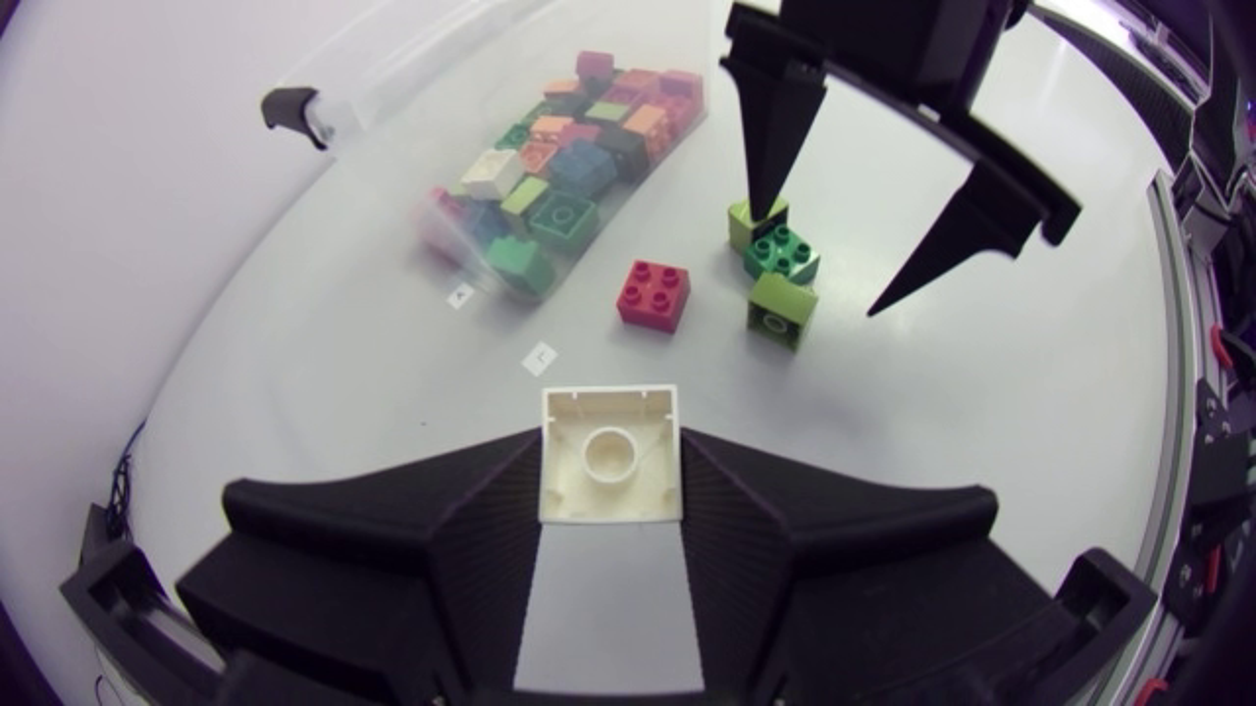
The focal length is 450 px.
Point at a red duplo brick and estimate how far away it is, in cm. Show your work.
Pixel: (652, 295)
Edge pixels: (622, 288), (685, 302)
Size in the image = sqrt((685 - 622)**2 + (302 - 288)**2) = 65 px
Physical size ~ 3.5 cm
Depth = focal length * physical size / size in the image = 450 * 3.5 / 65 = 24.2 cm
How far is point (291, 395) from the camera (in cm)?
29.6
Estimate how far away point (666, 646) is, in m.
0.163
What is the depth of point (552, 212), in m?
0.240
